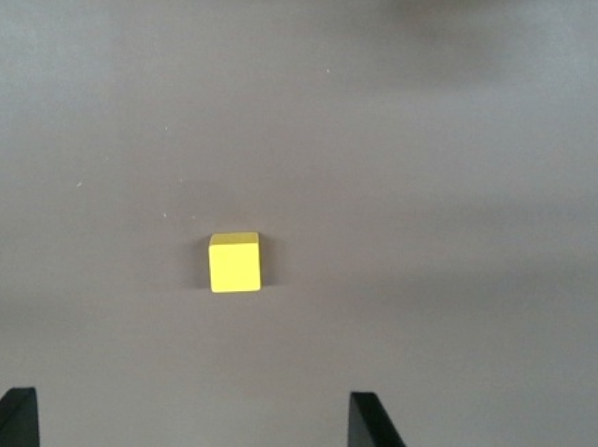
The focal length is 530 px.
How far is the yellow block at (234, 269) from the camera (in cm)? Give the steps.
Physical size ≈ 5.8 cm
Edges: (232, 234), (236, 291)
Apparent size = √((236 - 232)² + (291 - 234)²) = 57 px
Distance = focal length × physical size / apparent size = 530 × 5.8 / 57 = 53.9 cm
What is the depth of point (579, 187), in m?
0.548
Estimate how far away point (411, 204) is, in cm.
55.6
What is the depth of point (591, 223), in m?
0.554
